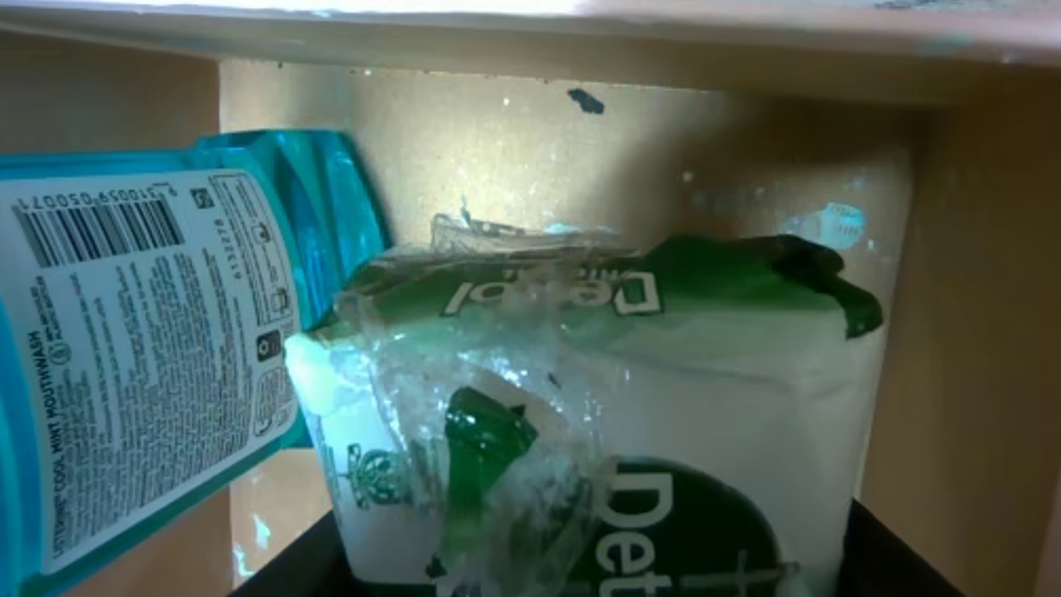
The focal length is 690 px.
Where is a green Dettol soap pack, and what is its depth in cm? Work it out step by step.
Location: (587, 408)
Edge pixels: (313, 436), (865, 436)
Size in the image = 865 - 313 = 552 px
True size ≈ 5.3 cm
Distance = focal length * true size / size in the image = 690 * 5.3 / 552 = 6.6 cm
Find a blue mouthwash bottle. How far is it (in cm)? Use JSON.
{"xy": [131, 266], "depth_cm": 11.0}
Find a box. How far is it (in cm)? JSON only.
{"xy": [709, 131], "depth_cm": 16.0}
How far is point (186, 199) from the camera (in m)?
0.12
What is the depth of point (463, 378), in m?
0.06
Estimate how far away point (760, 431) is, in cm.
6.3
